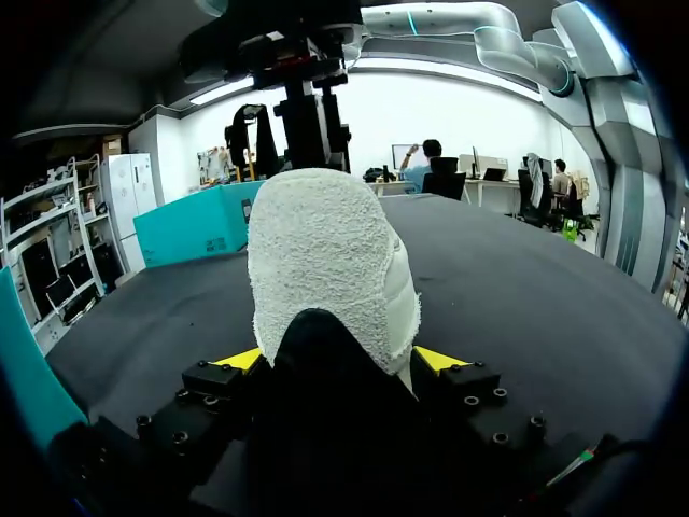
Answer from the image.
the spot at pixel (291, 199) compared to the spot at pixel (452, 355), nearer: The spot at pixel (291, 199).
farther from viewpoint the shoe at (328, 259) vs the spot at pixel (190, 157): The spot at pixel (190, 157).
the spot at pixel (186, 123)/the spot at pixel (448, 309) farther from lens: The spot at pixel (186, 123).
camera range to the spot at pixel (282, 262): 3 inches.
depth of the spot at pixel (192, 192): 117 inches.
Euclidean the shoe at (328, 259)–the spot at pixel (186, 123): 169 inches.
